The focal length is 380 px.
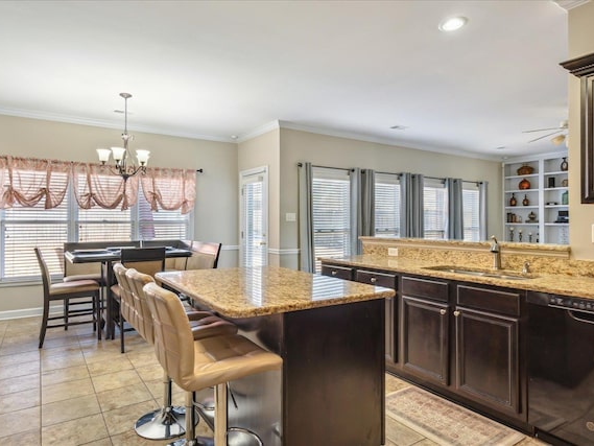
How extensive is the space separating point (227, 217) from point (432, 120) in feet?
11.4

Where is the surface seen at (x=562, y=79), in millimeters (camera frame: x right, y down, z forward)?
(2633, -1421, 3824)

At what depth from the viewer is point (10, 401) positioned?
2636mm

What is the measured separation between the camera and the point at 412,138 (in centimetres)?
648

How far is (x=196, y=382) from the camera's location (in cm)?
154

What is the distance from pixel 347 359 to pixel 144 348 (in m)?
2.67

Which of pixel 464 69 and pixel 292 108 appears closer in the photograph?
pixel 464 69

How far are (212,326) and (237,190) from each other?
14.5ft

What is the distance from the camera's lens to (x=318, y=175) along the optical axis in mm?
5701

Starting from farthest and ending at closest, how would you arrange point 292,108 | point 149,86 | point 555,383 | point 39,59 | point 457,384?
point 292,108
point 149,86
point 39,59
point 457,384
point 555,383

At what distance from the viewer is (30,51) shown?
3.09m

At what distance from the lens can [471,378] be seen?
2487 mm

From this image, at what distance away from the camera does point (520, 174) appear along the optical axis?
8.12 m

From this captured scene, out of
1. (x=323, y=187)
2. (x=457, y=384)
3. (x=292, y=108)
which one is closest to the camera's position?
(x=457, y=384)

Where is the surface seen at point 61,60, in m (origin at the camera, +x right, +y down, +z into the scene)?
(-2.05, -1.42, 3.24)

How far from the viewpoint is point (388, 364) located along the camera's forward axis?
3.11 meters

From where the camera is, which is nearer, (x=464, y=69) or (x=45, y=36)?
(x=45, y=36)

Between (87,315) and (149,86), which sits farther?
(87,315)

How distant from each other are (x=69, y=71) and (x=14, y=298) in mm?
3086

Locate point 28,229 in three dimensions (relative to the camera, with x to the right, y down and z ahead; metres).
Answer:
(-3.47, 0.08, 4.81)

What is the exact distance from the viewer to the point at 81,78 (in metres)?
3.67

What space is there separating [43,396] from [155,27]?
282 cm

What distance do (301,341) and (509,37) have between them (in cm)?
279
